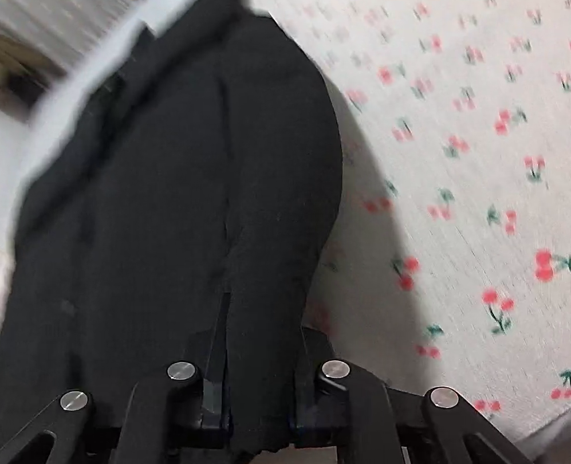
Ranking the point at x=520, y=376 and the point at x=396, y=4 by distance from the camera, which comes out farther?
The point at x=396, y=4.
Is the point at x=54, y=249 farther from the camera than the point at x=437, y=105?
Yes.
depth of the point at x=97, y=2
No need to be exact.
Approximately 1.75 m.
Work out how far the point at x=520, y=376 is from the point at x=97, y=2. No need to be exact.
Approximately 2.65 m.
Next, the distance between the point at x=457, y=453 and the point at x=54, y=249. No need to be exact.
Approximately 0.47 m.
Which is further off, the point at x=385, y=97 or the point at x=457, y=453?
The point at x=385, y=97.
Now find how far the point at x=396, y=4 is from the point at x=385, y=97. No need to be exact.
Approximately 0.11 m.
